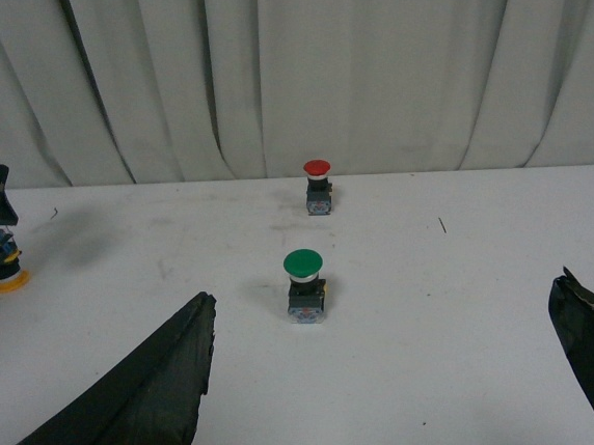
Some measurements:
Q1. Is the green button less than 10 centimetres away from the gripper tips or not?
A1. no

